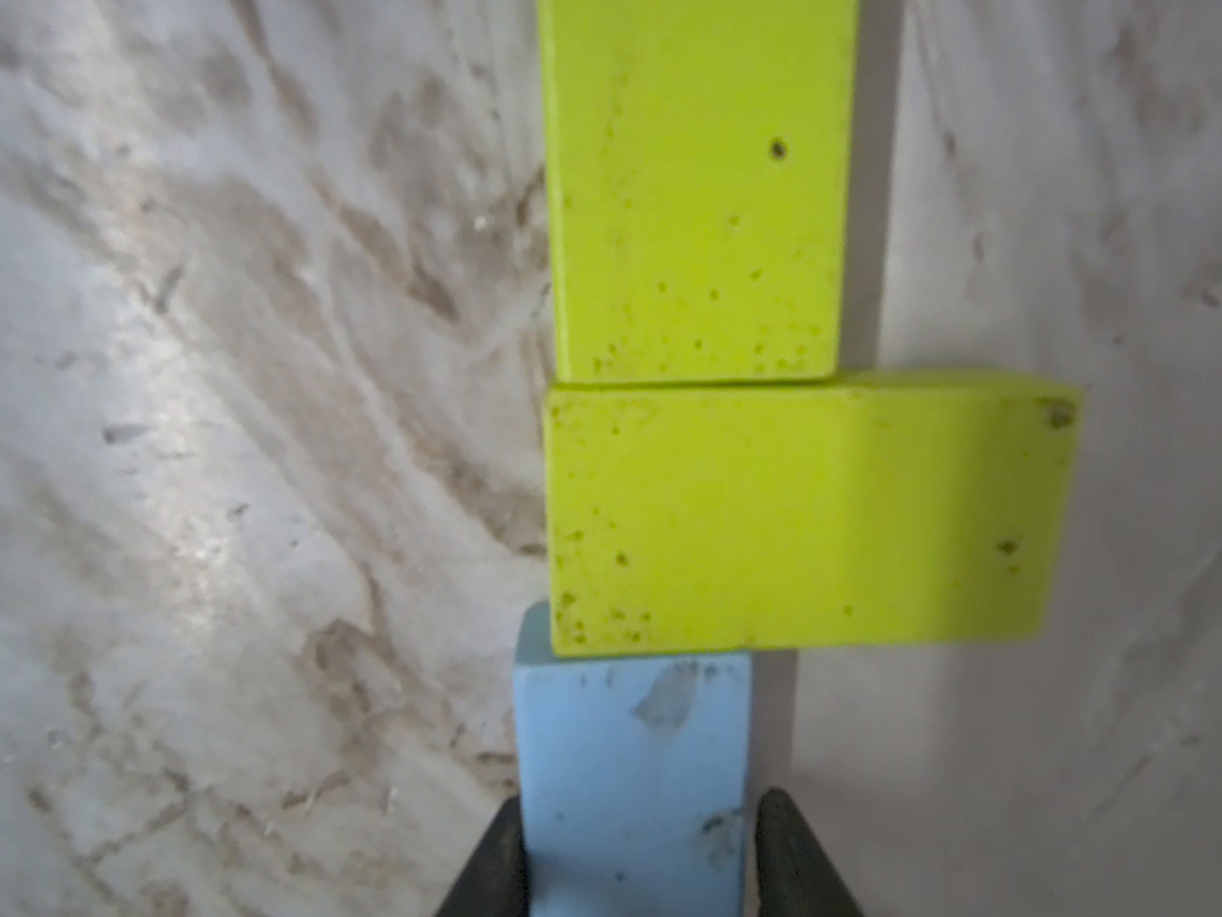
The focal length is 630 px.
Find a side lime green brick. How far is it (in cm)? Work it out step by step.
Position in the image: (697, 11)
Endpoints: (547, 147), (848, 147)
Size in pixels = 848 − 547 = 301 px
Real size ≈ 2.9 cm
Depth = focal length × real size / size in pixels = 630 × 2.9 / 301 = 6.1 cm
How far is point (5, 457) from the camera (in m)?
0.08
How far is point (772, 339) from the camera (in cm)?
6.6
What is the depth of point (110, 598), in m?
0.08
